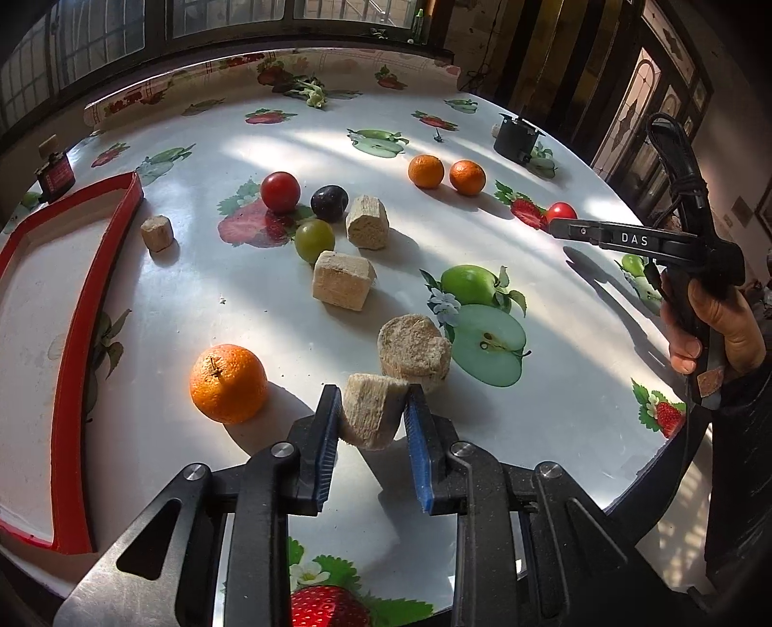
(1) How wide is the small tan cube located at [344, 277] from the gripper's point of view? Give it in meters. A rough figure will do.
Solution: Best guess: 0.03 m.
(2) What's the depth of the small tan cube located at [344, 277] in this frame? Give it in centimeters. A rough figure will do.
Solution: About 15 cm from the camera.
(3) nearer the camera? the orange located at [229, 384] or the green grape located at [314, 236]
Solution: I'd say the orange.
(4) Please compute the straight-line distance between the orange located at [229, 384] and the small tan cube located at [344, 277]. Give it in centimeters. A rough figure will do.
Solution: About 8 cm, straight-line.
